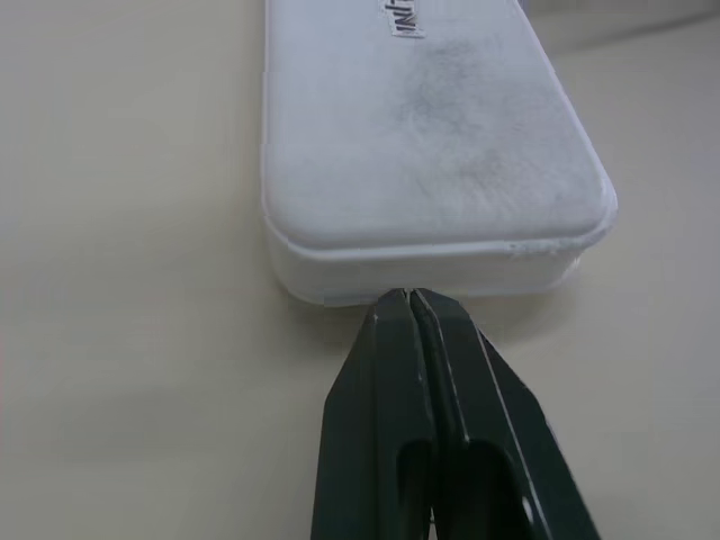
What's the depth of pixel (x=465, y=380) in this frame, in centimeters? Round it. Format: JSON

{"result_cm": 6}

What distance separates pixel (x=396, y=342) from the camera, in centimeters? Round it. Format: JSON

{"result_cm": 7}

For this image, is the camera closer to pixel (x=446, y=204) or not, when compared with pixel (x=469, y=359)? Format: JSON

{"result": false}

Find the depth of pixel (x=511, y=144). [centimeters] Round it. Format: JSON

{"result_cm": 11}

